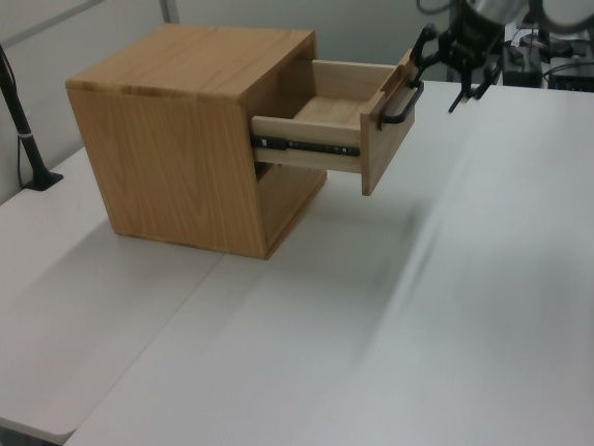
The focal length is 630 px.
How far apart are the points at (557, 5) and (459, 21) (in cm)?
19.0
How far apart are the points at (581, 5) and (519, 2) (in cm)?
14.0
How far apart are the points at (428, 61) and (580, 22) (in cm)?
27.7
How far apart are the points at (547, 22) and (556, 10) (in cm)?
2.2
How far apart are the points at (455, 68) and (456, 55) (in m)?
0.023
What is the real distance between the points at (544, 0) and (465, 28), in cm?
16.5
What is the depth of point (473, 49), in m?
0.979
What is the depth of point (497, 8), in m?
0.925
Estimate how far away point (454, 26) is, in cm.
98.2
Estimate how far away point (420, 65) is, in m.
1.051
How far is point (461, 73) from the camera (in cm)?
102.6
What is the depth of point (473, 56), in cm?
101.0
